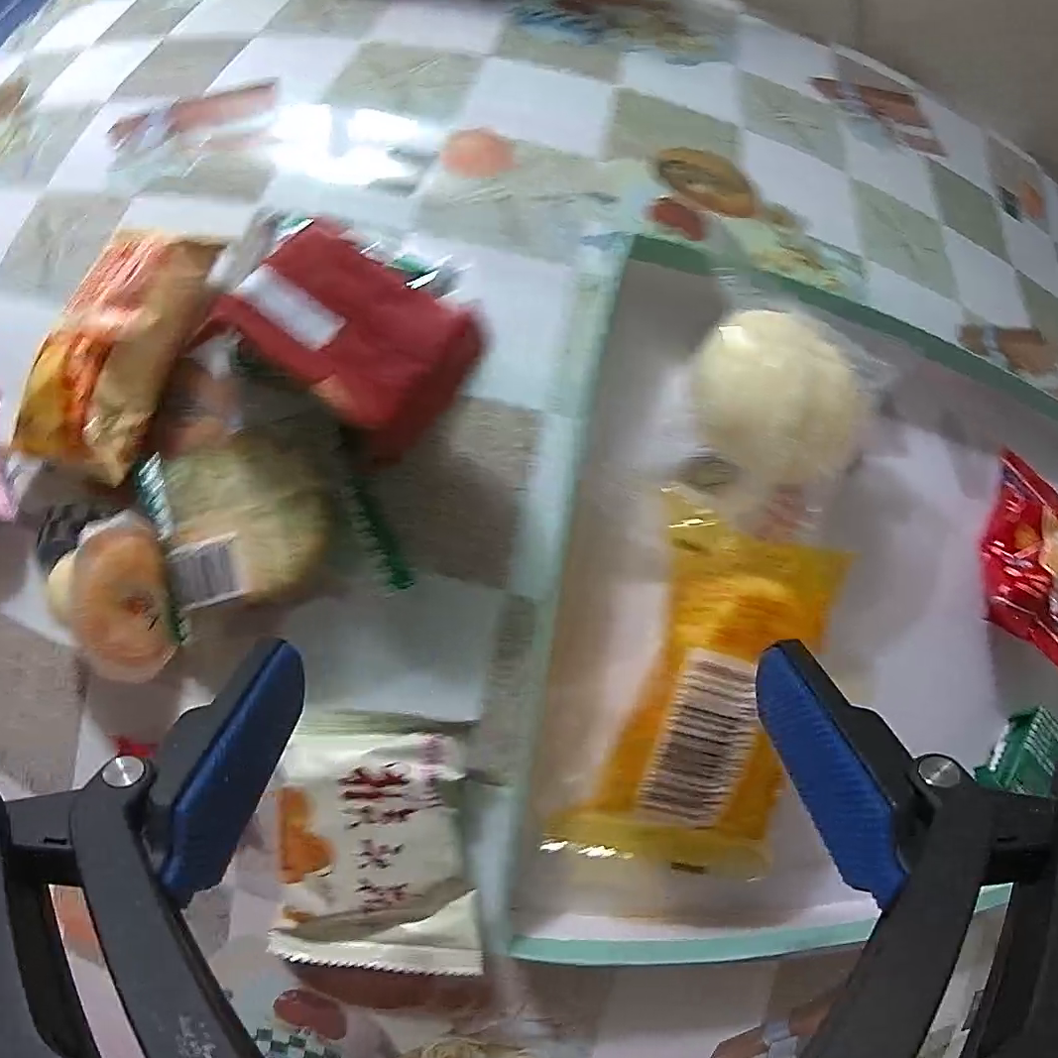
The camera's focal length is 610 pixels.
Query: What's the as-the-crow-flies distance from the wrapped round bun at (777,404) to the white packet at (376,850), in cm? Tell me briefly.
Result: Looks like 17.1 centimetres.
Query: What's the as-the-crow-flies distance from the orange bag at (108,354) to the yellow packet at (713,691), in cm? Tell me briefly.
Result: Looks like 20.3 centimetres.
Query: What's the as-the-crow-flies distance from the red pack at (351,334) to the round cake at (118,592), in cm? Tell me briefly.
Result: Looks like 10.0 centimetres.
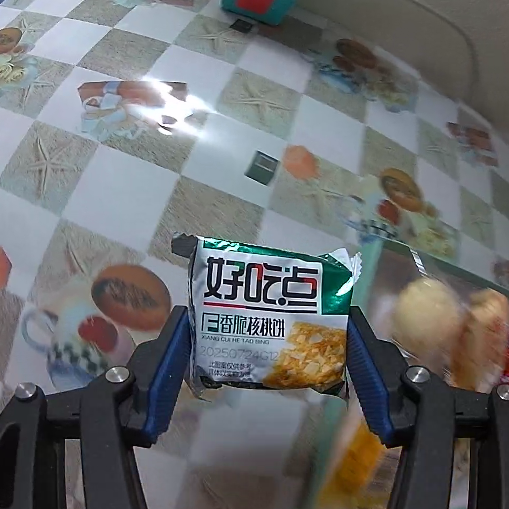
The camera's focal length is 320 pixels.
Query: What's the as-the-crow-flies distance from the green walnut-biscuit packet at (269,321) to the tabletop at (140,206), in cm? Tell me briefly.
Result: Looks like 14.1 centimetres.
